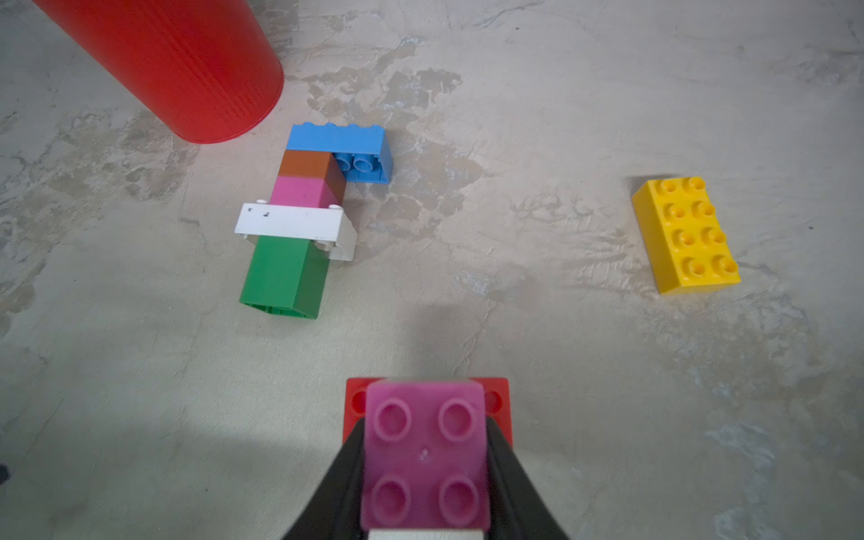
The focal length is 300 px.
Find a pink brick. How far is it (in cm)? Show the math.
Pixel: (295, 192)
Edges: (273, 190), (333, 194)
Apparent size = √((333 - 273)² + (194 - 190)²) = 60 px
Actual size ≈ 3.7 cm
Distance from the camera = focal length × actual size / apparent size = 300 × 3.7 / 60 = 18.5 cm
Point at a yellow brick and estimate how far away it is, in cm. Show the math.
Pixel: (694, 265)
Edges: (668, 178), (702, 291)
Apparent size = √((702 - 668)² + (291 - 178)²) = 118 px
Actual size ≈ 6.6 cm
Distance from the camera = focal length × actual size / apparent size = 300 × 6.6 / 118 = 16.8 cm
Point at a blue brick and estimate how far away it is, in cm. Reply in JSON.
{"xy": [358, 145], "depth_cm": 19.8}
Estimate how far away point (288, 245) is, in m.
0.179
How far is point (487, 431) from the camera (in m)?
0.077
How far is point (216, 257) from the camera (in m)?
0.217
